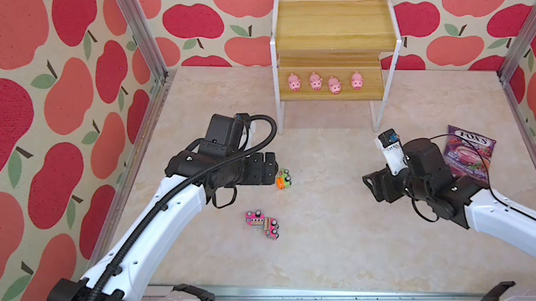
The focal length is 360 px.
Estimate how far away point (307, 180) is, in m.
0.973
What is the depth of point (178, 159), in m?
0.571
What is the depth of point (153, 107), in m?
1.206
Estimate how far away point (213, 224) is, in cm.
89.9
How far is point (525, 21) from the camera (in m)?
1.105
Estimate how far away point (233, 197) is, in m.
0.721
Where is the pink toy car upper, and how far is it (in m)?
(256, 219), 0.882 m
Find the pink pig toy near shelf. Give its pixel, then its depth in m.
(357, 80), 0.963 m
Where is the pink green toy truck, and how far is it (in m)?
(271, 225), 0.874 m
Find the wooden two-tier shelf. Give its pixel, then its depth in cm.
(337, 48), 82.3 cm
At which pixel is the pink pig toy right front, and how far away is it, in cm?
(315, 81), 95.9 cm
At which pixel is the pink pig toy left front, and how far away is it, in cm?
(294, 82), 95.8 cm
